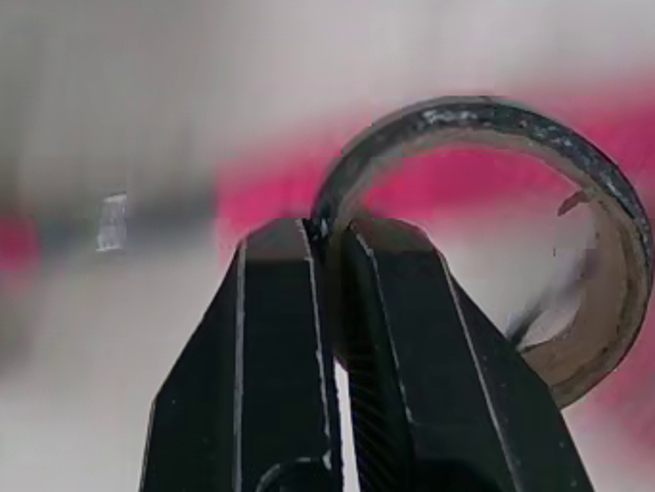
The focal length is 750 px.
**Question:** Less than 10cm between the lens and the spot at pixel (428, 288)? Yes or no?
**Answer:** Yes.

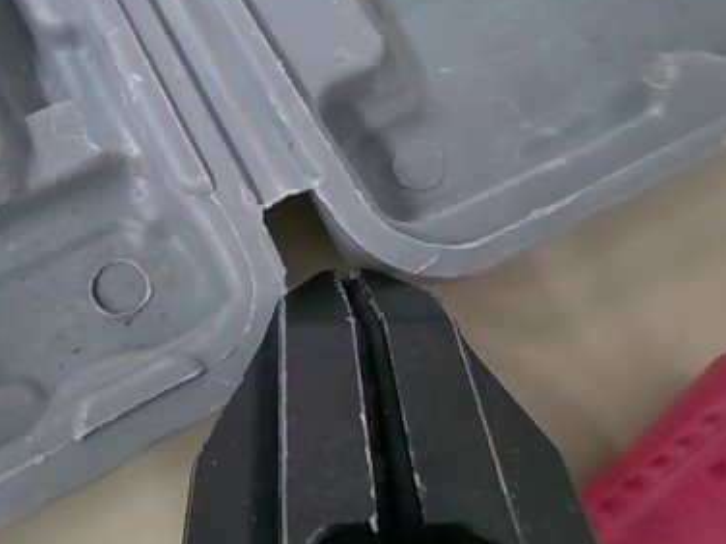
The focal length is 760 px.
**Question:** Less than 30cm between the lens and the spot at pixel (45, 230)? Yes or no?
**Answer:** Yes.

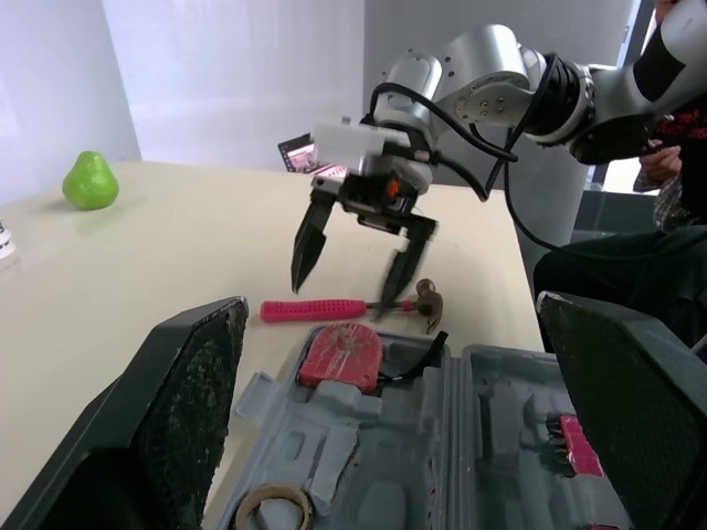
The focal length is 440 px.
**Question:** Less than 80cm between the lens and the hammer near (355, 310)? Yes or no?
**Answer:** Yes.

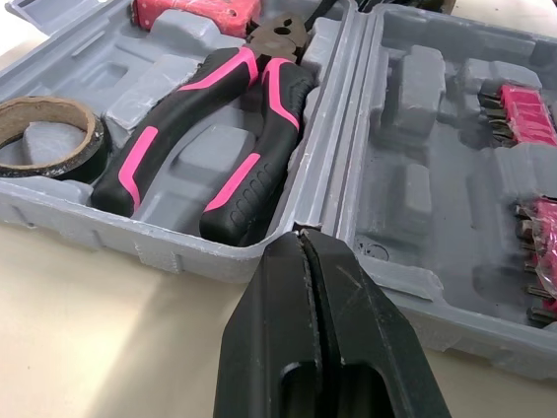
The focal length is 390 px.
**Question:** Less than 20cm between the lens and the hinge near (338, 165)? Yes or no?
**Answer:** Yes.

